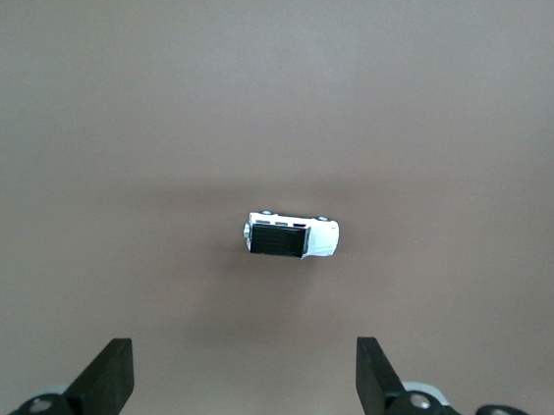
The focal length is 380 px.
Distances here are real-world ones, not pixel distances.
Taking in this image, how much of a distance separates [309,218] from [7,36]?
0.470 metres

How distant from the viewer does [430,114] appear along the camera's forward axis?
1.680 feet

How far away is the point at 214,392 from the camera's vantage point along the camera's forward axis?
61.2cm

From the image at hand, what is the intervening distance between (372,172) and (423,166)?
0.071m

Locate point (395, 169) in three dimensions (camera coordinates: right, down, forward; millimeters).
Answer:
(164, -53, 529)

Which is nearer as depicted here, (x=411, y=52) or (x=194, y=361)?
(x=411, y=52)

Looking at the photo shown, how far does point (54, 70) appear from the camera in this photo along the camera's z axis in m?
0.494

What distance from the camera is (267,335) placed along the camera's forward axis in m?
0.589

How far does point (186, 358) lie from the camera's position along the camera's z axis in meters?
0.597

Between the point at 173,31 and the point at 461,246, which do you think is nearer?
the point at 173,31

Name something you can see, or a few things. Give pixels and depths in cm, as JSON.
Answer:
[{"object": "jeep", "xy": [290, 236], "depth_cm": 50.0}]

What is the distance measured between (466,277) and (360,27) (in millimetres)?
385

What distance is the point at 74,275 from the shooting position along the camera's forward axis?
1.848 feet

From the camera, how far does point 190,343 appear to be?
59.1cm

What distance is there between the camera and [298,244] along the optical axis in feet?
1.650

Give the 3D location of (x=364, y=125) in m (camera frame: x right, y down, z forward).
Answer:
(0.118, -0.112, 0.514)

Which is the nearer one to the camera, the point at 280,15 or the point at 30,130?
the point at 280,15

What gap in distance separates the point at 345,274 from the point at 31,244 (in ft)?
1.524
